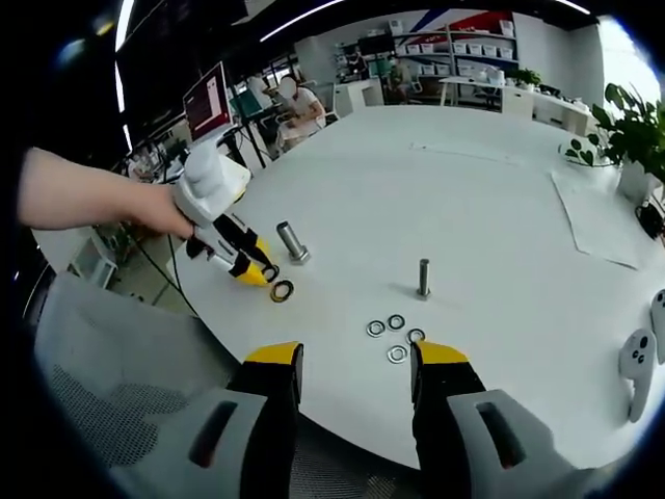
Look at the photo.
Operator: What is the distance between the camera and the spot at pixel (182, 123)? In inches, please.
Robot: 91.4 in.
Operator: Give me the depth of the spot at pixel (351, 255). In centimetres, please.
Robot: 31.0 cm.
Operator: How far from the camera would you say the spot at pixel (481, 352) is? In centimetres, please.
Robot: 17.4 cm.
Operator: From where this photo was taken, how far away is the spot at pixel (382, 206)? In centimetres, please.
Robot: 37.1 cm.
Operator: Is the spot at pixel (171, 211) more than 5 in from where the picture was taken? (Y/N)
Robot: Y.
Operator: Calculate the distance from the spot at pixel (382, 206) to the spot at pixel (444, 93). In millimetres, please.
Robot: 3047 mm.
